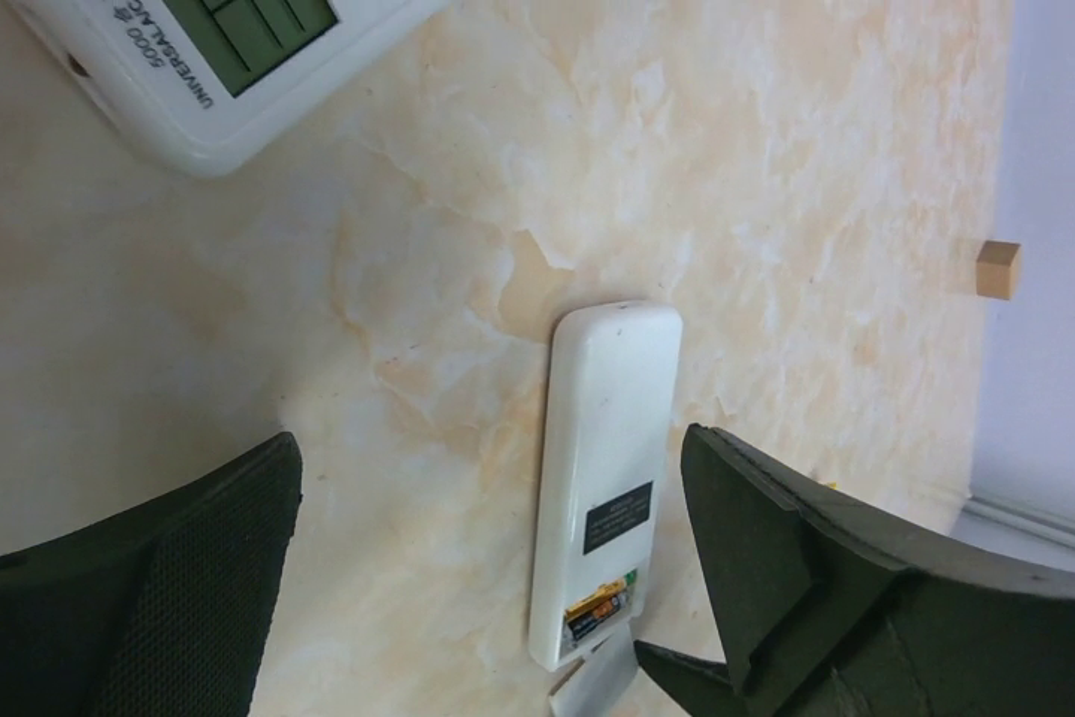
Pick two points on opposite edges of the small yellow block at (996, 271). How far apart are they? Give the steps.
Physical size ~ 5.1 cm
Edges: (993, 298), (1001, 242)
Size in pixels = sqrt((1001 - 993)**2 + (298 - 242)**2) = 57 px
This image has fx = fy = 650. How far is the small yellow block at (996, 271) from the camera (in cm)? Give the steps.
Distance from the camera = focal length * physical size / size in pixels = 650 * 5.1 / 57 = 58.2 cm
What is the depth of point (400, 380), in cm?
17.0
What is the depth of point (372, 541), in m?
0.177
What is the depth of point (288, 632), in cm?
16.7
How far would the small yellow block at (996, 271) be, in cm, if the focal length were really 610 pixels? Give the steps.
Distance from the camera = focal length * physical size / size in pixels = 610 * 5.1 / 57 = 54.6 cm
